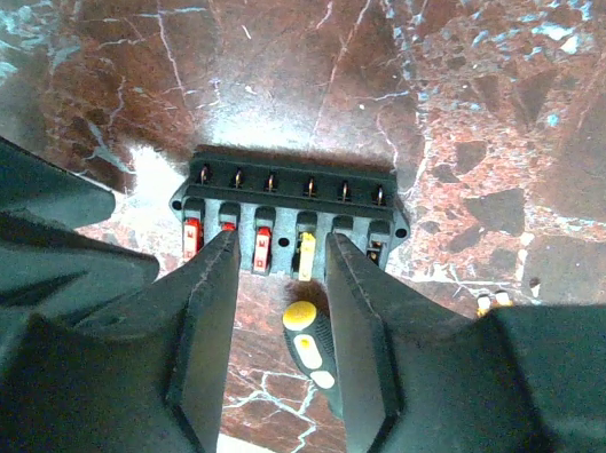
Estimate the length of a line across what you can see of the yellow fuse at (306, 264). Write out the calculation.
Actual span ≈ 2.0 cm
Endpoints: (305, 281), (308, 234)
Apparent span = √((308 − 305)² + (281 − 234)²) = 47 px
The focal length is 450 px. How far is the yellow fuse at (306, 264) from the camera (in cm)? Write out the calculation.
Depth = focal length × actual span ÷ apparent span = 450 × 2.0 ÷ 47 = 19.1 cm
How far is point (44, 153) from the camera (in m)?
0.216
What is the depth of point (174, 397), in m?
0.069
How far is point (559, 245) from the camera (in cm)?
21.0
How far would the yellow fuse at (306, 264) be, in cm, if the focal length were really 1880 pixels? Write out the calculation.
Depth = focal length × actual span ÷ apparent span = 1880 × 2.0 ÷ 47 = 80.0 cm
